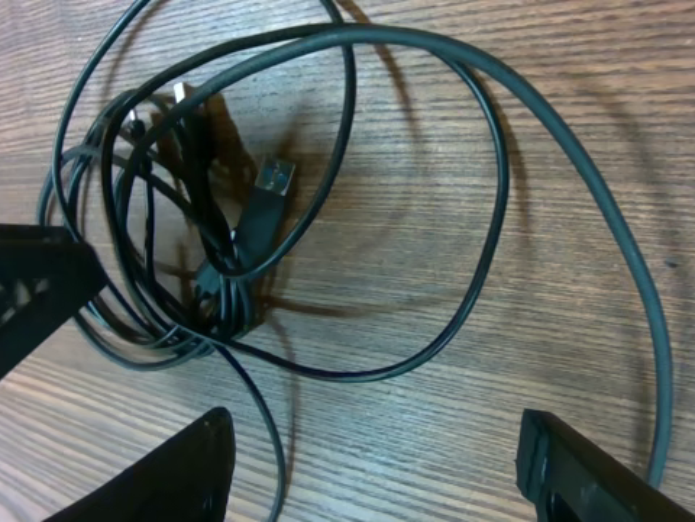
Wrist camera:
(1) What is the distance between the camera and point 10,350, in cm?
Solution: 13.9 cm
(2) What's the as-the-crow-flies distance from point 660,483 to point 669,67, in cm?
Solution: 12.0 cm
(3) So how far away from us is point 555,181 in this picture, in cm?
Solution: 13.4 cm
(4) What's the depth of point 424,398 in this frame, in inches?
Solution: 6.6 in
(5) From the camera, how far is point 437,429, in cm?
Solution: 16.9 cm
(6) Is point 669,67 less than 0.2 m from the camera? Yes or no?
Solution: yes
